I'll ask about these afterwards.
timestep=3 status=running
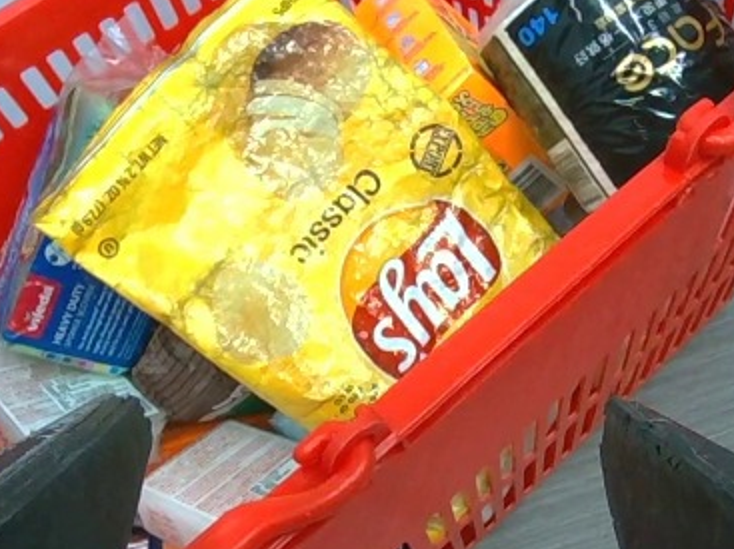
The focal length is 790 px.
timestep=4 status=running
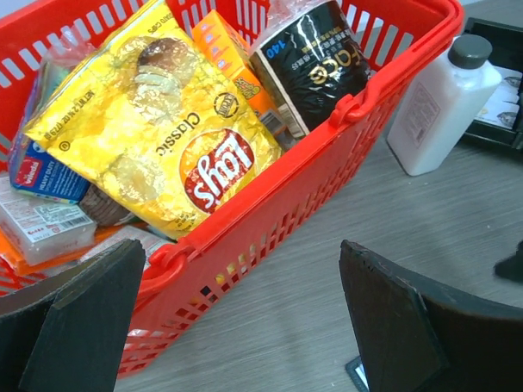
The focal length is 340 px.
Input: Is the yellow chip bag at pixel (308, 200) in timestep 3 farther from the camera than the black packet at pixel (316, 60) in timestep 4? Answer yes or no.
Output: yes
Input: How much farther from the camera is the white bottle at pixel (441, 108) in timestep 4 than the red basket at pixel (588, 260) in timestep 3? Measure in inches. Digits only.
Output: 5.1
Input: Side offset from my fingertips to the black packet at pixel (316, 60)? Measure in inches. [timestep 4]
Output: 2.6 right
